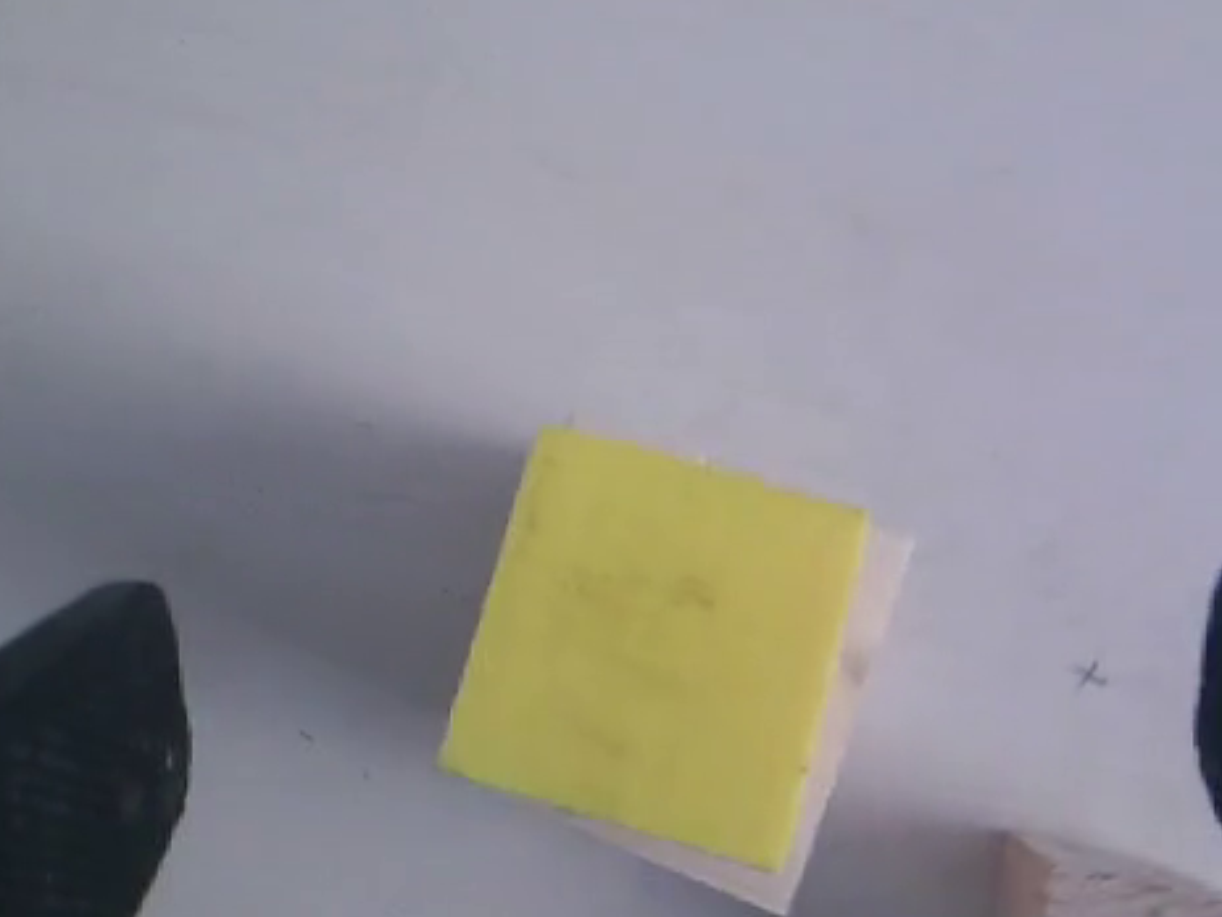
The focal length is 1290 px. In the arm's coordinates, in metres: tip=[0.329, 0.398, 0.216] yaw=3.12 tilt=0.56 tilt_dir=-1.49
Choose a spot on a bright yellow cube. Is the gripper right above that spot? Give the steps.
Bright yellow cube: at (646, 683)
Where the gripper would land: (710, 621)
Error right in the picture ≈ -0.011 m
Error up in the picture ≈ -0.010 m
Picture right, in the arm's axes = (cos(yaw), sin(yaw)) = (cos(3.12), sin(3.12)) = (-1.000, 0.022)
Picture up, in the arm's axes = (-sin(yaw), cos(yaw)) = (-0.022, -1.000)
Move = error right × picture right + error up × picture up = -0.011 × (-1.000, 0.022) + (-0.010) × (-0.022, -1.000) = (0.011, 0.010) m
New position = tip + move = (0.329, 0.398) + (0.011, 0.010) = (0.340, 0.408) m
Length of the move = √(0.011² + 0.010²) = 0.015 m
Lined up (within 0.02 m)? 0.015 < 0.02, so yes
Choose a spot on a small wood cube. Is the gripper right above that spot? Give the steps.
Small wood cube: at (1086, 915)
Where the gripper would land: (710, 621)
Error right in the picture ≈ 0.082 m
Error up in the picture ≈ -0.064 m
Picture right, in the arm's axes = (cos(yaw), sin(yaw)) = (cos(3.12), sin(3.12)) = (-1.000, 0.022)
Picture up, in the arm's axes = (-sin(yaw), cos(yaw)) = (-0.022, -1.000)
Move = error right × picture right + error up × picture up = 0.082 × (-1.000, 0.022) + (-0.064) × (-0.022, -1.000) = (-0.081, 0.066) m
New position = tip + move = (0.329, 0.398) + (-0.081, 0.066) = (0.248, 0.464) m
Length of the move = √((-0.081)² + 0.066²) = 0.104 m
Lined up (within 0.02 m)? 0.104 ≥ 0.02, so no
